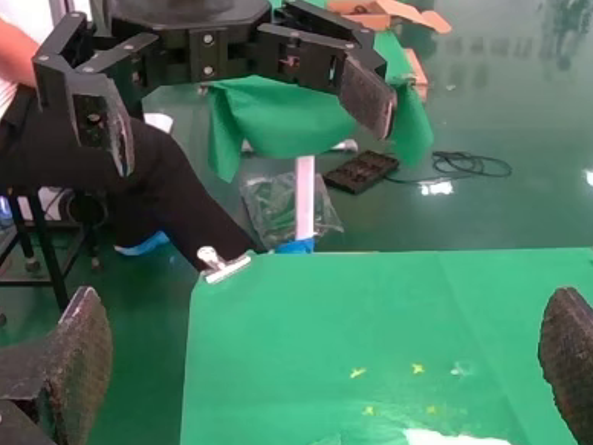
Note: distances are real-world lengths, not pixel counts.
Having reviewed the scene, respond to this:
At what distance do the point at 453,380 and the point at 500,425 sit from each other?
0.07 meters

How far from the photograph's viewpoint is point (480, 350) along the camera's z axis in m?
0.78

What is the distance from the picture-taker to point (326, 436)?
2.174ft

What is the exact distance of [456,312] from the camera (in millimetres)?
839

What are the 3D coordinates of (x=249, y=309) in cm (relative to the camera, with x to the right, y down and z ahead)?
(-5.9, 11.1, 84.0)

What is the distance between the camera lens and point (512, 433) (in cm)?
66.5

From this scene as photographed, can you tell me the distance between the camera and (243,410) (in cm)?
69.2

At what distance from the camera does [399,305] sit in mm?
850

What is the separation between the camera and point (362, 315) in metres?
0.83

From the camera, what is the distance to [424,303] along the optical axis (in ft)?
2.81

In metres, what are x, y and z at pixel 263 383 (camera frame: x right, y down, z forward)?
(-0.037, 0.178, 0.728)

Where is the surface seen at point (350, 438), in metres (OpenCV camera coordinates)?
(0.055, 0.218, 0.663)

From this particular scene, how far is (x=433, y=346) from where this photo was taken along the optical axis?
78.3 centimetres
